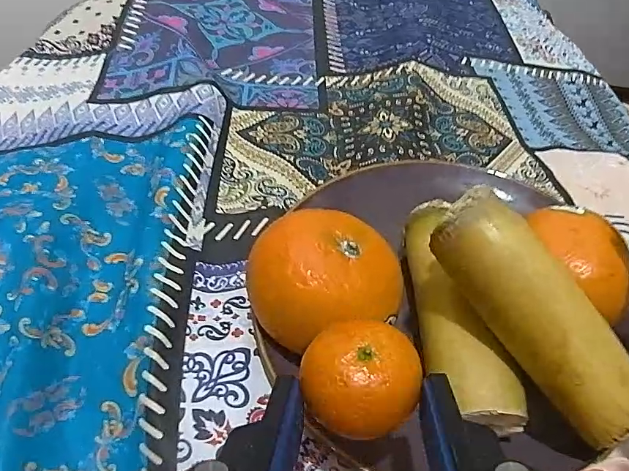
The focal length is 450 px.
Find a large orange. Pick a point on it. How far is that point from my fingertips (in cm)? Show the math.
Where the fingertips would meet: pixel (364, 390), depth ≈ 13.1 cm
Large orange: pixel (320, 265), depth ≈ 15.9 cm
Ahead = object depth - fingertip depth = 15.9 - 13.1 = 2.8 cm
Right of the fingertips ≈ -1.6 cm
Down from the fingertips ≈ -3.7 cm
Total distance = √(ahead² + right² + down²) = √(2.8² + (-1.6)² + (-3.7)²) = 4.9 cm
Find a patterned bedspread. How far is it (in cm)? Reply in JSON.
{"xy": [23, 325], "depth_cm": 15.8}
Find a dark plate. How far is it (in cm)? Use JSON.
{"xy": [381, 196], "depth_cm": 24.7}
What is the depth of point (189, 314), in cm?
18.8
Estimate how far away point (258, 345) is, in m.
0.176
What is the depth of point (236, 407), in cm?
16.3
